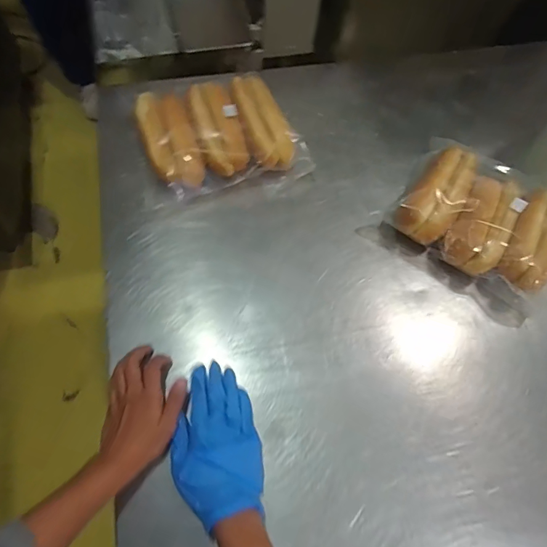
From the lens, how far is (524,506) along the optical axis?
1.538ft

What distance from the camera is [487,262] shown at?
558mm

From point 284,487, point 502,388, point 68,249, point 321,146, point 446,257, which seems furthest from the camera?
point 68,249

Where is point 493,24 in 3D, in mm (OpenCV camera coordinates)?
(555, -627, 1052)

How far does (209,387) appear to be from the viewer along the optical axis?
0.486 meters

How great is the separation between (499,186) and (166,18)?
725 millimetres

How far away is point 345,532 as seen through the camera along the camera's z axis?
1.450ft

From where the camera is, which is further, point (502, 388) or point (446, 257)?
point (446, 257)

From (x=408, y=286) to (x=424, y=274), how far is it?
35 millimetres

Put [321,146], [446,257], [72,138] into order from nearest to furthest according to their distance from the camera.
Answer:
[446,257] → [321,146] → [72,138]

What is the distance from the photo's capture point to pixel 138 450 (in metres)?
0.421

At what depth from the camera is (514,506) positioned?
18.48 inches

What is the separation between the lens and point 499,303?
0.582 meters

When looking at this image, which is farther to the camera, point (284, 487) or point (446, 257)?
point (446, 257)

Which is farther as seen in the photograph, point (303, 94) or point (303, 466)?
point (303, 94)

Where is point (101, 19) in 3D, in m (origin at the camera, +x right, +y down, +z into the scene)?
(-0.364, -0.539, 0.851)

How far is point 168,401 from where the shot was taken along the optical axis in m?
0.455

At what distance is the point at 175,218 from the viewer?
1.963ft

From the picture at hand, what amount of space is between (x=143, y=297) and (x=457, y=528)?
18.26 inches

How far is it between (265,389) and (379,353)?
154 mm

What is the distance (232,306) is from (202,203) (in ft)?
0.555

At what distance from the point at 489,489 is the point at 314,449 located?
0.204 m

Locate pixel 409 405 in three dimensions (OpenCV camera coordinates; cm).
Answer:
(16.5, 16.0, 49.8)
